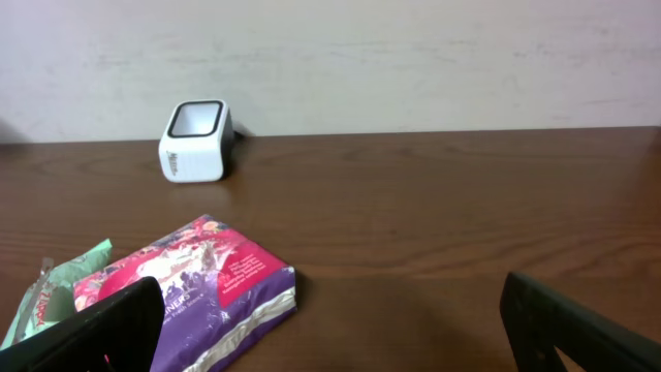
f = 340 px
Left or right of the gripper: the teal packet?
A. left
B. right
=> A
Find the gripper-frame vertical offset from the pointing axis to the teal packet.
A. down 11.5 centimeters
B. up 11.5 centimeters
=> A
How far should I advance the hand so its fingertips are level with the teal packet?
A. 5.6 centimeters
B. 11.3 centimeters
=> B
